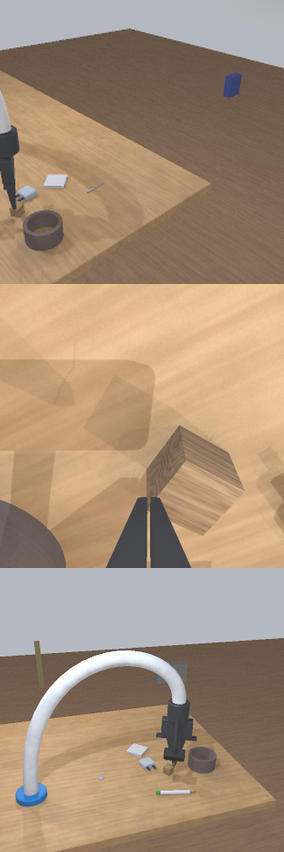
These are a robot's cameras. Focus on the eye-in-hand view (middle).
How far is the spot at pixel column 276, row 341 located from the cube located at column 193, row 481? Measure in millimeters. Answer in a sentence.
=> Measured in 3D, the distance from the spot at pixel column 276, row 341 to the cube located at column 193, row 481 is 61 millimeters.
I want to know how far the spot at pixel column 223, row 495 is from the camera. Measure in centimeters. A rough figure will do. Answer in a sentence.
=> The spot at pixel column 223, row 495 appears at a camera distance of 12 centimeters.
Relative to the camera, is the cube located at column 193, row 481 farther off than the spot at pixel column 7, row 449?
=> No.
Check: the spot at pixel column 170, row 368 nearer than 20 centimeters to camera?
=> Yes.
